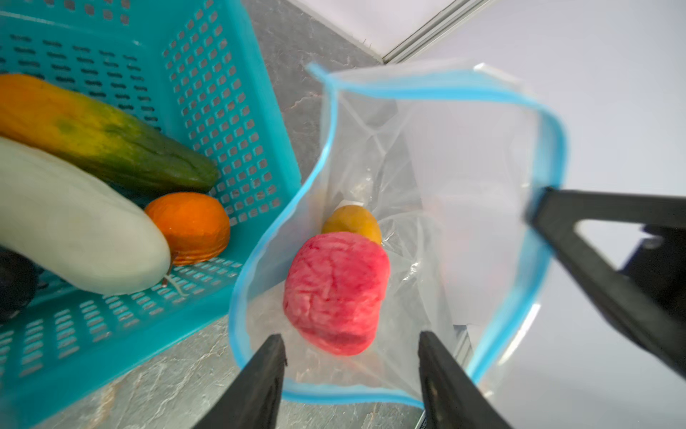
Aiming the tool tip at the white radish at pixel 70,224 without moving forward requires 14.4 centimeters to the left and 2.5 centimeters up.
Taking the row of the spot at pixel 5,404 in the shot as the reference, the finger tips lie above it.
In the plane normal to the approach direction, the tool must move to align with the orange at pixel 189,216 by 11.3 centimeters to the left and 0.6 centimeters up.
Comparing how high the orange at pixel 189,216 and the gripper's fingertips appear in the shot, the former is higher.
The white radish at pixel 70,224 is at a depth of 12.6 centimeters.
